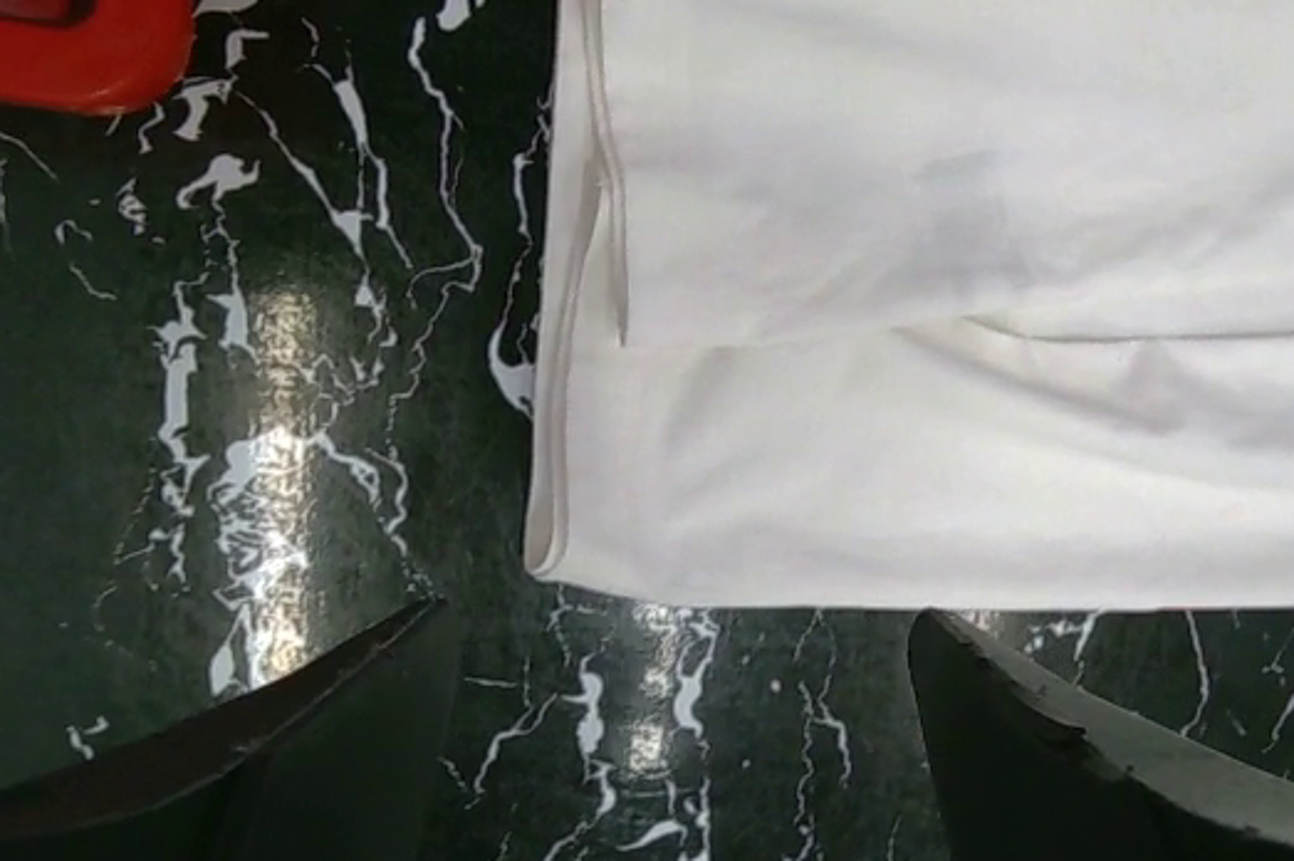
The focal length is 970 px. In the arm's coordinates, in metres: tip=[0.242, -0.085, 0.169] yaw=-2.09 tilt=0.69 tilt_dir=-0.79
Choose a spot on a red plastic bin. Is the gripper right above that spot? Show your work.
Red plastic bin: at (112, 60)
Spot straight below the gripper: (580, 462)
Error right in the image ≈ -0.098 m
Error up in the image ≈ 0.094 m
Image right, in the arm's axes = (cos(yaw), sin(yaw)) = (cos(-2.09), sin(-2.09)) = (-0.496, -0.868)
Image up, in the arm's axes = (-sin(yaw), cos(yaw)) = (0.868, -0.496)
Move = error right * image right + error up * image up = -0.098 * (-0.496, -0.868) + 0.094 * (0.868, -0.496) = (0.130, 0.038) m
Target = tip + move = (0.242, -0.085) + (0.130, 0.038) = (0.372, -0.047) m
Distance to move = sqrt(0.130^2 + 0.038^2) = 0.135 m
Lined up (within 0.02 m)? 0.135 >= 0.02, so no
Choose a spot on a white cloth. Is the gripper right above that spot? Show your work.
White cloth: at (1015, 256)
Spot straight below the gripper: (580, 462)
Error right in the image ≈ 0.140 m
Error up in the image ≈ 0.065 m
Image right, in the arm's axes = (cos(yaw), sin(yaw)) = (cos(-2.09), sin(-2.09)) = (-0.496, -0.868)
Image up, in the arm's axes = (-sin(yaw), cos(yaw)) = (0.868, -0.496)
Move = error right * image right + error up * image up = 0.140 * (-0.496, -0.868) + 0.065 * (0.868, -0.496) = (-0.013, -0.154) m
Target = tip + move = (0.242, -0.085) + (-0.013, -0.154) = (0.229, -0.239) m
Distance to move = sqrt((-0.013)^2 + (-0.154)^2) = 0.155 m
Lined up (within 0.02 m)? 0.155 >= 0.02, so no
